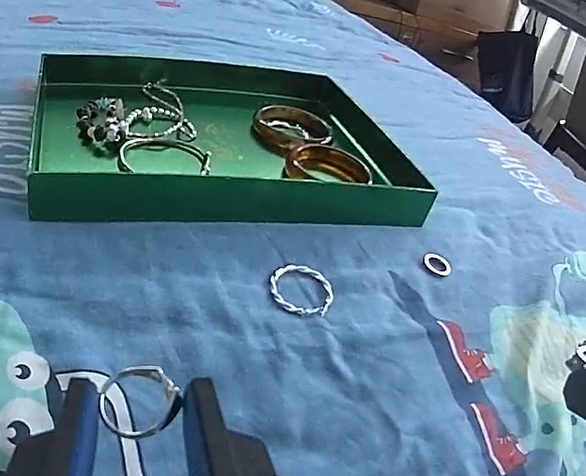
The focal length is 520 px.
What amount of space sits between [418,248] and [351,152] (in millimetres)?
135

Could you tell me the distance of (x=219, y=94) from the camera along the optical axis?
50.6 cm

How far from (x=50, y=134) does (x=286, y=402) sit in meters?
0.276

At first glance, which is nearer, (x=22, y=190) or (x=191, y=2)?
(x=22, y=190)

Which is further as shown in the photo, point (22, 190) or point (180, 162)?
point (180, 162)

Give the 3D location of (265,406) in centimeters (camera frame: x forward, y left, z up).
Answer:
(24.8, 1.1, -8.2)

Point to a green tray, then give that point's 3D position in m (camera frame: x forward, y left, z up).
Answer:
(226, 199), at (0.332, 0.043, 0.024)

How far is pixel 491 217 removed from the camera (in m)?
0.479

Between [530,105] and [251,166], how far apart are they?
1.855 m

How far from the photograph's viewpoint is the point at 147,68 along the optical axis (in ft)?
1.545

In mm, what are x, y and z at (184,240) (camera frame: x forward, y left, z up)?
(318, 67, -2)

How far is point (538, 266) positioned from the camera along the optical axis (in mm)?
429

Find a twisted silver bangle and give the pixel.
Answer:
(299, 288)

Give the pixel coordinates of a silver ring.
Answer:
[139, 405]

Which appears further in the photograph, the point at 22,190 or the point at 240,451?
the point at 22,190

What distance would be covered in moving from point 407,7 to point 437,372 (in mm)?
1844

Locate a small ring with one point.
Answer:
(437, 265)

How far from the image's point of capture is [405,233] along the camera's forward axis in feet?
1.314

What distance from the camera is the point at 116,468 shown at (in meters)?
0.201

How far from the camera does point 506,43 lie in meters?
1.762

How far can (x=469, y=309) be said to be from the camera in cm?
35.4
